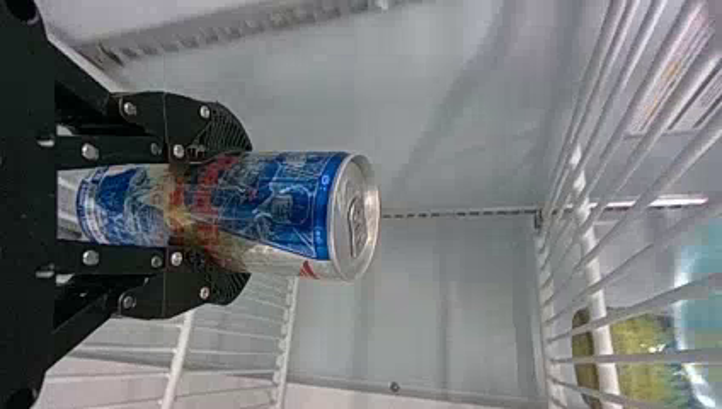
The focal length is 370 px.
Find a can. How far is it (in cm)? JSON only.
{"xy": [276, 208], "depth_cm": 13.0}
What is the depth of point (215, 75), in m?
0.229
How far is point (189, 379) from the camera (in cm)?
44.4
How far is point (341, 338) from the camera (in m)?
0.436
